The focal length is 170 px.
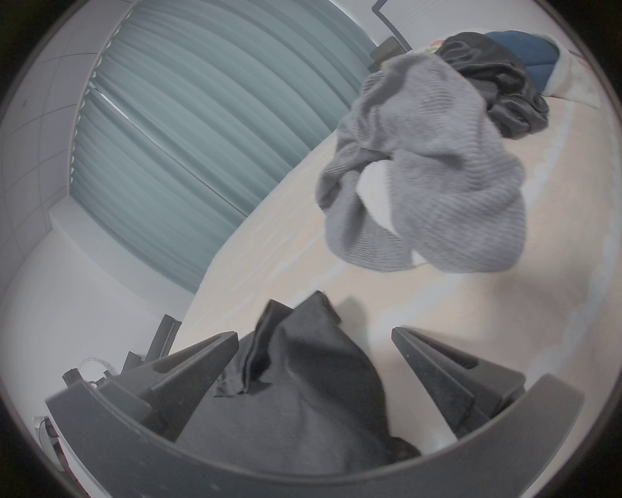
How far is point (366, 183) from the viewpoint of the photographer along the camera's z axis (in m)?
0.139

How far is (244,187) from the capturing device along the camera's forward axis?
1275 mm

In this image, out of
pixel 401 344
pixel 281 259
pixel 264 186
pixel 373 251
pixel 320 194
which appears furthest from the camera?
pixel 264 186

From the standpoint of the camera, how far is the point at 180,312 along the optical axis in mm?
1845

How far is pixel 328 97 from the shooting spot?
904mm

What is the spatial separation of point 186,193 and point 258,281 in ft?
4.974

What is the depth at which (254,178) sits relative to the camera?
48.54 inches

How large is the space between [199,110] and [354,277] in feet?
5.016

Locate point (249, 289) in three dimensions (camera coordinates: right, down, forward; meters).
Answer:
(-0.120, 0.079, 0.318)

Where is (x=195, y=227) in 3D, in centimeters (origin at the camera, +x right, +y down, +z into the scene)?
(-116.6, -21.9, 148.5)

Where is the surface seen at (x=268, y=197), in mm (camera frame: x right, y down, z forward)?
(-268, -330, 1020)

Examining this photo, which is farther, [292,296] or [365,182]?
[292,296]

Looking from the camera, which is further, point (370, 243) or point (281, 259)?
point (281, 259)

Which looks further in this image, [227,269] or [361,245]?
[227,269]

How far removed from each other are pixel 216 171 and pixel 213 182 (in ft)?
0.343

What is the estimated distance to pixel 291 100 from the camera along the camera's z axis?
0.906 meters

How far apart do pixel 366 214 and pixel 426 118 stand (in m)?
0.097

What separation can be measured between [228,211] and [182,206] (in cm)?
49.8

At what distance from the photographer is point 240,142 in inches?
41.83

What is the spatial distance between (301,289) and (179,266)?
2319 millimetres

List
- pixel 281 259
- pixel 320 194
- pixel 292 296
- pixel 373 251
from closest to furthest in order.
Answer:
1. pixel 373 251
2. pixel 292 296
3. pixel 320 194
4. pixel 281 259

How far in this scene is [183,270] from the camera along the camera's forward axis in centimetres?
184.5

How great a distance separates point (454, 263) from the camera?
0.258ft
